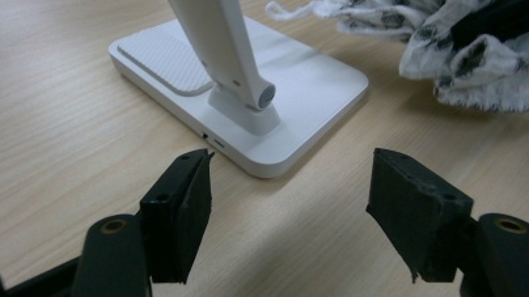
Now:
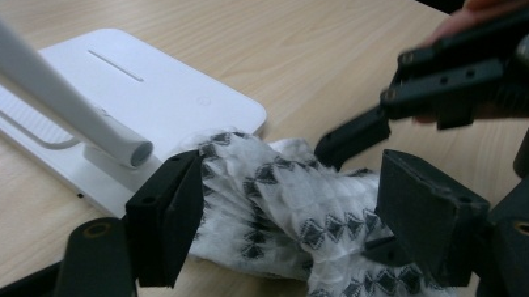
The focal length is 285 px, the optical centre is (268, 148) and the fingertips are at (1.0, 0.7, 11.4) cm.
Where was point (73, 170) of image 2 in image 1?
[201, 114]
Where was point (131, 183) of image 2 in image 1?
[250, 126]
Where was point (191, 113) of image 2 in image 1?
[298, 76]
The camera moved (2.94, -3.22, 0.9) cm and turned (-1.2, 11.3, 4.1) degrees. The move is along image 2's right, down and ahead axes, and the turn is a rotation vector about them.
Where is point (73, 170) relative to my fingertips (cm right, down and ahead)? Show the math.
In image 1: (201, 114)
Lens distortion: small
Corrected for the turn = (201, 114) rotated by (1.2, -11.3, -4.1) degrees = (135, 113)
Disparity in x = 135 − 73 = 62 px
Pixels from centre = 135 − 268 = -133 px
Depth = (focal length × move right − pixels from centre × move ahead) ÷ disparity = (285 × 2.94 − (-133) × 0.9) ÷ 62 = (837.9 − (-119.7)) ÷ 62 = 957.6 ÷ 62 = 15.4 cm
Right of the camera = (x − centre x) × depth ÷ focal length = (73 − 268) × 15.4 ÷ 285 = -10.5 cm
Down from the camera = (y − centre y) × depth ÷ focal length = (170 − 148) × 15.4 ÷ 285 = 1.2 cm
From the fingertips = (right, down, depth) − fingertips = (-10.5, 1.2, 15.4) − (1.0, 0.7, 11.4) = (-11.5, 0.5, 4.0) cm
Is that point where the fingertips would close? no
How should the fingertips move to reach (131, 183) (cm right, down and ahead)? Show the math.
In image 1: (250, 126)
Lens distortion: small
Corrected for the turn = (250, 126) rotated by (1.2, -11.3, -4.1) degrees = (190, 123)
Disparity in y = 123 − 183 = -60 px
Pixels from centre = 123 − 148 = -25 px
Depth = (focal length × move down − pixels from centre × move ahead) ÷ disparity = (285 × (-3.22) − (-25) × 0.9) ÷ (-60) = (-917.7 − (-22.5)) ÷ (-60) = -895.2 ÷ (-60) = 14.9 cm
Right of the camera = (x − centre x) × depth ÷ focal length = (131 − 268) × 14.9 ÷ 285 = -7.2 cm
Down from the camera = (y − centre y) × depth ÷ focal length = (183 − 148) × 14.9 ÷ 285 = 1.8 cm
From the fingertips = (right, down, depth) − fingertips = (-7.2, 1.8, 14.9) − (1.0, 0.7, 11.4) = (-8.2, 1.1, 3.5) cm
Is that point where the fingertips would close? no
